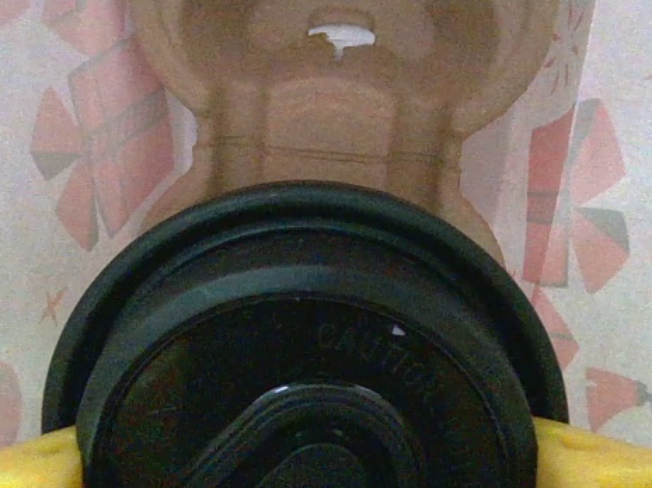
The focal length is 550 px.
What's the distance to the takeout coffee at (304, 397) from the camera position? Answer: 7.1 cm
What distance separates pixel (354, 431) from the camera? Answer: 7.4 cm
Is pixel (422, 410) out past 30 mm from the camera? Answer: yes
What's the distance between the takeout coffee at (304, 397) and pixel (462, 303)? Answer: 2.5 cm
